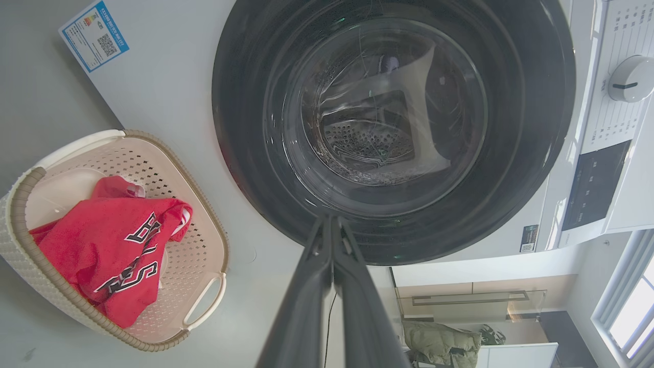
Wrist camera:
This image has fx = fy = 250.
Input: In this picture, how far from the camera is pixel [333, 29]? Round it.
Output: I'd say 0.29 meters.
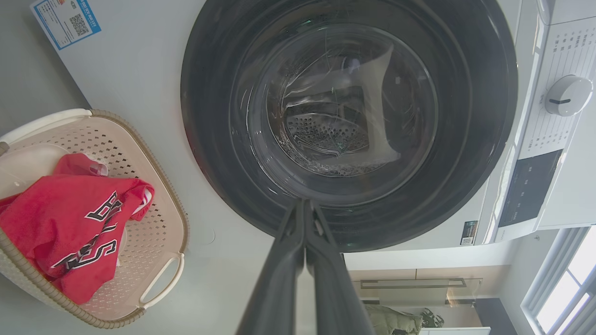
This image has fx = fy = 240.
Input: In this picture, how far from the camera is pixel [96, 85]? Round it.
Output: I'd say 0.35 meters.
